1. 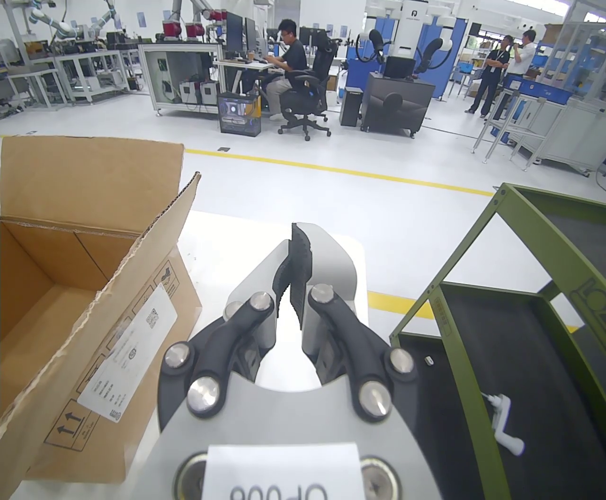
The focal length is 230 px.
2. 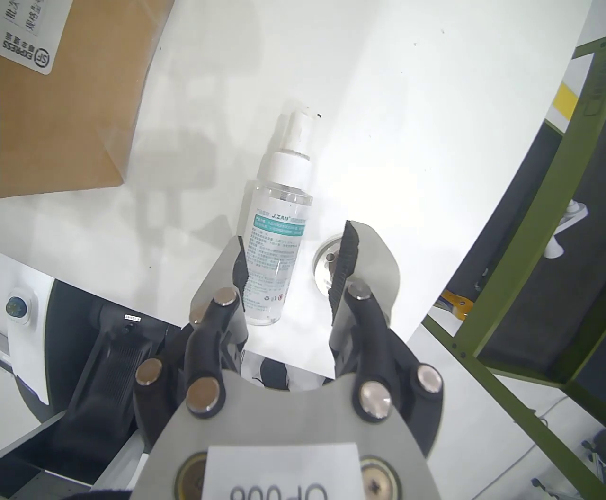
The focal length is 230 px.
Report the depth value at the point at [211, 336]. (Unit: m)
Approx. 0.07 meters.
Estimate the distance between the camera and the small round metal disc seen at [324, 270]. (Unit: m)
Approx. 0.18 meters.
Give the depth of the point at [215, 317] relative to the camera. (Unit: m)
Approx. 0.08 meters.
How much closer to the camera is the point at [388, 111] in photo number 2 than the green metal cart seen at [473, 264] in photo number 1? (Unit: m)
1.20 meters.
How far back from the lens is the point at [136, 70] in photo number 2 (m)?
Approx. 0.13 meters.
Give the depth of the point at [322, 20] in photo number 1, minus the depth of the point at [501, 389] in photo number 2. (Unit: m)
3.72 meters.
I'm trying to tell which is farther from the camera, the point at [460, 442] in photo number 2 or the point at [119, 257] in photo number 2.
The point at [460, 442] in photo number 2.
